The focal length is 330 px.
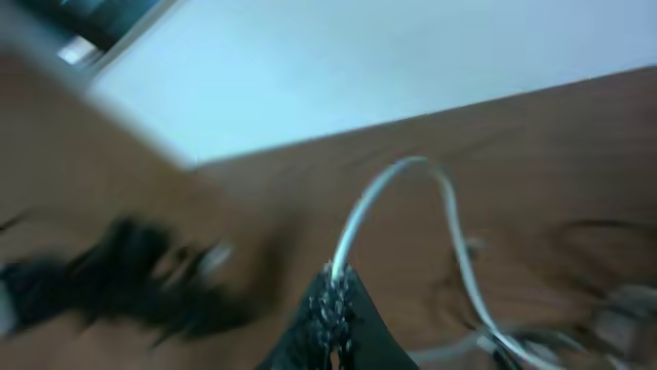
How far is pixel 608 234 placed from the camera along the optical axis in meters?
0.316

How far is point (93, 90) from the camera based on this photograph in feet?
2.996

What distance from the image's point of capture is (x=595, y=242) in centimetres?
31.9

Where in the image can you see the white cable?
(376, 186)

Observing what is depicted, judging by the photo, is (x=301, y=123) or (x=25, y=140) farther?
(x=25, y=140)

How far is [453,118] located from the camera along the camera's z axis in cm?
52.7

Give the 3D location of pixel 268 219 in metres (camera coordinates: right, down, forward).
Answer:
(-0.112, 0.071, 0.659)

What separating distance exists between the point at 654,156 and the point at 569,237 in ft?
0.386

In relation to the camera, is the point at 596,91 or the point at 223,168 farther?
the point at 223,168

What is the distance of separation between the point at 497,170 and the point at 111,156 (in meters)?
1.003

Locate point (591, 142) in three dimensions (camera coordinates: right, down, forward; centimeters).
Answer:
(30.5, -4.7, 37.7)

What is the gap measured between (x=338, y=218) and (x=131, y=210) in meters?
0.763

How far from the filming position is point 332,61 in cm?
55.4

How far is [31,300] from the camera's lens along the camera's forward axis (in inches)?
12.16

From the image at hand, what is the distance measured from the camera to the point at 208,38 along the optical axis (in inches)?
24.42

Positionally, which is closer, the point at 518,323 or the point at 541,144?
the point at 518,323

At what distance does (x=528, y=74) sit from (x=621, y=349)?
1.104ft

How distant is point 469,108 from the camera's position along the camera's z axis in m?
0.520
